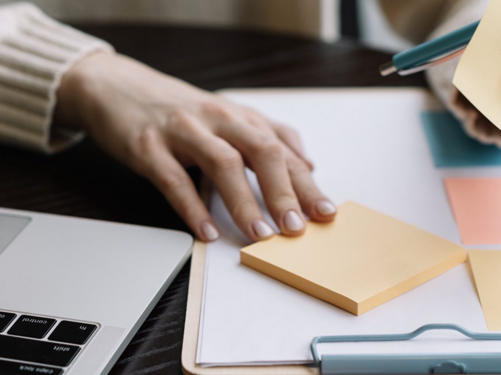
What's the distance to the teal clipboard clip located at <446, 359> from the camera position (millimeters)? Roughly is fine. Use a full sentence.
The depth of the teal clipboard clip located at <446, 359> is 365 millimeters.
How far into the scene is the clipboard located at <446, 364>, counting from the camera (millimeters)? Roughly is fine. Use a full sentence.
From the viewpoint of this photo, the clipboard located at <446, 364> is 365 millimeters away.
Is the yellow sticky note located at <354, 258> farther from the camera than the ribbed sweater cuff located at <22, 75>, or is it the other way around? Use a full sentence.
Between the yellow sticky note located at <354, 258> and the ribbed sweater cuff located at <22, 75>, the object deeper in the scene is the ribbed sweater cuff.
